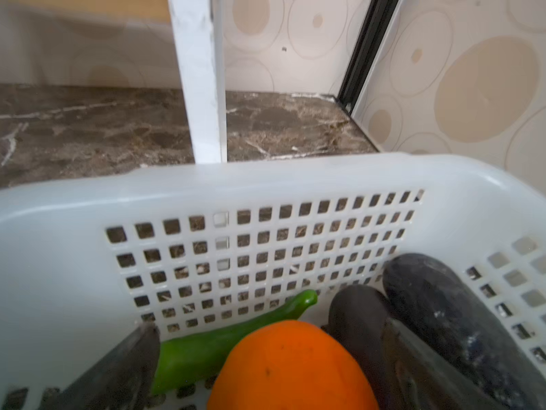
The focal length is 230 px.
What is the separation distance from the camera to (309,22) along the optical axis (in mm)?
375

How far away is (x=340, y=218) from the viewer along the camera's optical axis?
0.411ft

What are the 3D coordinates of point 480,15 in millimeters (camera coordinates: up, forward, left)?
(203, 262, -237)

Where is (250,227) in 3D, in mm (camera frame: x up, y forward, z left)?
(-10, 110, 11)

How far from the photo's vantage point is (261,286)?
136 millimetres

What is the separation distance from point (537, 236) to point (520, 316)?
0.041 m

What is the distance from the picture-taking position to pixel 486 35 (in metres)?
0.259

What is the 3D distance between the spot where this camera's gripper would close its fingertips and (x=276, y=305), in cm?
5.7

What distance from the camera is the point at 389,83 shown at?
1.286 ft

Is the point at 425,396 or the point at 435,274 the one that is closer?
the point at 425,396

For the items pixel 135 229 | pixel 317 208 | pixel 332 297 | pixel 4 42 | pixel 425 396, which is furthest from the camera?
pixel 4 42

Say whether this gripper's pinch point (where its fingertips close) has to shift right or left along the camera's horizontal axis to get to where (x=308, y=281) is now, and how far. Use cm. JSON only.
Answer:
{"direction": "right", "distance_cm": 2.5}

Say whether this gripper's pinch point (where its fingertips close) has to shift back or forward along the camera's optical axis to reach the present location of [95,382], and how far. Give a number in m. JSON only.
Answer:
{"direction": "back", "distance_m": 0.031}

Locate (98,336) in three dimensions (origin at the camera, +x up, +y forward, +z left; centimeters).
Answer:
(-5.7, 10.5, 8.1)

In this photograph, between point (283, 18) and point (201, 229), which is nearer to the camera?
point (201, 229)

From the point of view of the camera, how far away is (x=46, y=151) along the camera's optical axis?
0.769 feet

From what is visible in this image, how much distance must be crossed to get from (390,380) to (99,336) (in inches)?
5.01

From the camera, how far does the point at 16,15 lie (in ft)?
0.950

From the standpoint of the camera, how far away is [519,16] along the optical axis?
23.3 cm

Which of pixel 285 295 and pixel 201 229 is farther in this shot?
pixel 285 295

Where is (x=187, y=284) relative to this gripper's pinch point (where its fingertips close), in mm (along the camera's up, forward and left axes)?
(12, 22, 42)

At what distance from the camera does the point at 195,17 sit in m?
0.065

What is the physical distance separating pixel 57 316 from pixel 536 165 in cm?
38.4

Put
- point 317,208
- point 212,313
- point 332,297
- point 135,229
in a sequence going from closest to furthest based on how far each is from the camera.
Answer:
point 135,229 < point 317,208 < point 212,313 < point 332,297

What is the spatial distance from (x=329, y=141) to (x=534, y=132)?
20.5cm

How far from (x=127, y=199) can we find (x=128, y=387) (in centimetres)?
6.1

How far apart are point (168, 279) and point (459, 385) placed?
0.113 m
